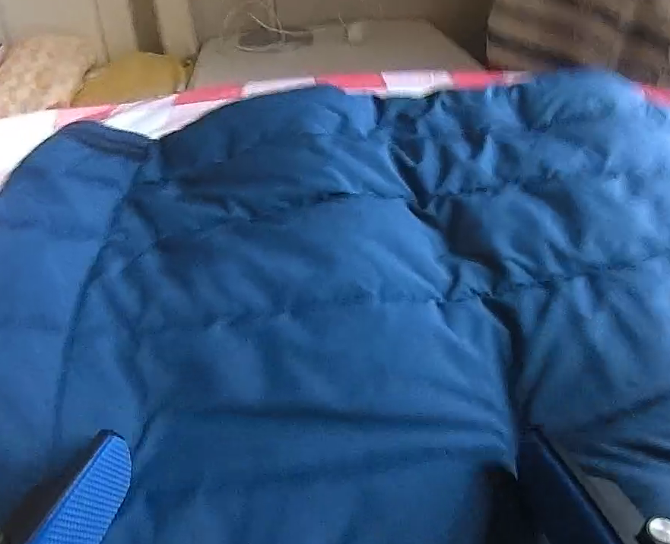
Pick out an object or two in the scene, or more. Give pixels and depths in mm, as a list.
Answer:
- blue puffer jacket (311, 290): 130 mm

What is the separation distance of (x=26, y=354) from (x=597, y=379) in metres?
0.17

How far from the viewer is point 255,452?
0.10 m

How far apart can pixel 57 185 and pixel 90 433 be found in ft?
0.41

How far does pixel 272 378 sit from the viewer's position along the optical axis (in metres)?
0.11

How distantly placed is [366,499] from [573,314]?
78 mm

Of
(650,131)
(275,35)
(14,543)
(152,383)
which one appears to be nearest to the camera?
(14,543)

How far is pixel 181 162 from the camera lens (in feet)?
0.68

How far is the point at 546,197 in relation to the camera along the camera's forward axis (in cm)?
15.6

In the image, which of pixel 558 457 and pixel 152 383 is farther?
pixel 152 383

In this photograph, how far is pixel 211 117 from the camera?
0.22 metres

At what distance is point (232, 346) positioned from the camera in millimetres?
121

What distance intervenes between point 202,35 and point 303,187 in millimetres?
986

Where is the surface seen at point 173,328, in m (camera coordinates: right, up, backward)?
(-0.046, -0.016, -0.127)

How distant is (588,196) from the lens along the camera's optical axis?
0.15 meters

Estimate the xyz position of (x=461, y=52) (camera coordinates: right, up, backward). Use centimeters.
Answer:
(25.3, 44.2, -84.7)

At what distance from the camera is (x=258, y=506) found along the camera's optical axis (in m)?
0.10

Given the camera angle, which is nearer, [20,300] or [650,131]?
[20,300]
